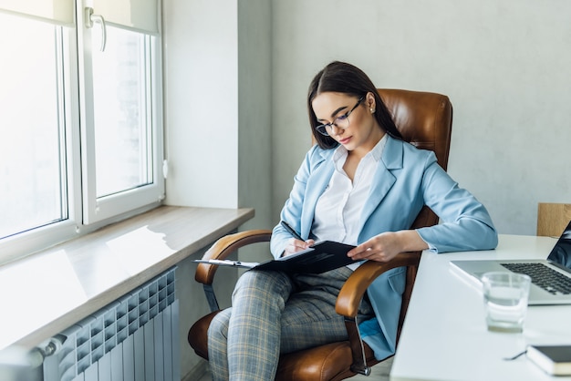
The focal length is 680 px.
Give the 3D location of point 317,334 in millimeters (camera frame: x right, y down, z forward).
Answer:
(87, 389, 1834)

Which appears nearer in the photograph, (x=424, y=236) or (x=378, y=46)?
(x=424, y=236)

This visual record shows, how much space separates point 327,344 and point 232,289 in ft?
4.00

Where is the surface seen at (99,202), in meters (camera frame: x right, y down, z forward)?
(-0.64, 0.04, 2.35)

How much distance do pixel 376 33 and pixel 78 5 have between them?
4.77 feet

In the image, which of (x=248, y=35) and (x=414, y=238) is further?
(x=248, y=35)

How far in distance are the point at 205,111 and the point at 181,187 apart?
13.5 inches

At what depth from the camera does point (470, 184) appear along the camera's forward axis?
10.3 feet

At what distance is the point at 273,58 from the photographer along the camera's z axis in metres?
3.26

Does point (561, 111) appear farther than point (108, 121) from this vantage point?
Yes

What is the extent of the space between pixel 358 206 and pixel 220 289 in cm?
95

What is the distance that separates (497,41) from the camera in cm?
301

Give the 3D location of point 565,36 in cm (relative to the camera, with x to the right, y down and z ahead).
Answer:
(121, -67, 294)

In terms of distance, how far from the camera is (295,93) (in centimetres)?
326

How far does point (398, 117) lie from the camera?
228 centimetres

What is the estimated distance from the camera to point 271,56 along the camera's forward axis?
3248mm

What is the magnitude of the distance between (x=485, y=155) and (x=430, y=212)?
1.07 meters

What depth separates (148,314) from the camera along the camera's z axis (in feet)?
6.66

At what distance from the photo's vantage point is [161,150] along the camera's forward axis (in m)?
2.84

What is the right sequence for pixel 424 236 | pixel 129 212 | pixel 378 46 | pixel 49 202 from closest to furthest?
pixel 424 236 < pixel 49 202 < pixel 129 212 < pixel 378 46

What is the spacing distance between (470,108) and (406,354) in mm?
2221

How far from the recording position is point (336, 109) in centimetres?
210

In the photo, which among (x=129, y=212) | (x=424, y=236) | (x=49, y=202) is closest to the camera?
(x=424, y=236)
